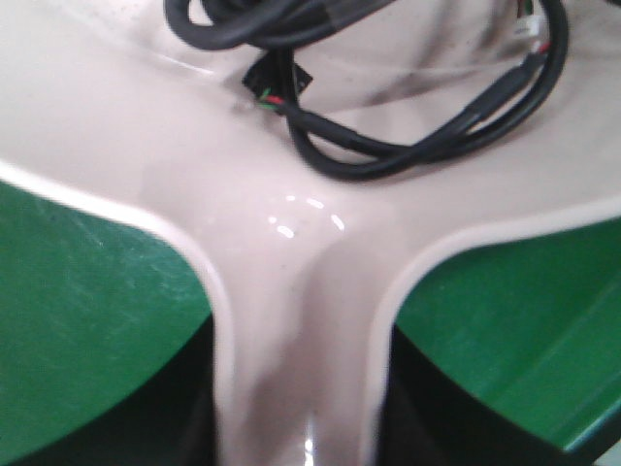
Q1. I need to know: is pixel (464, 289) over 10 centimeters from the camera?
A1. yes

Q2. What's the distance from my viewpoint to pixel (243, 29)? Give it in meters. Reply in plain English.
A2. The distance between the lens and pixel (243, 29) is 0.106 meters.

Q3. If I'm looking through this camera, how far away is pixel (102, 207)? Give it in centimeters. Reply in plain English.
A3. Measured from the camera, pixel (102, 207) is 8.5 centimeters away.

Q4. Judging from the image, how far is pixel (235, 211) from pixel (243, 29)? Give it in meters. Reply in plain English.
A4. A string stretched from pixel (235, 211) to pixel (243, 29) would measure 0.041 meters.

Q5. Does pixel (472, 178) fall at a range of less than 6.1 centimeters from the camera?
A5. no

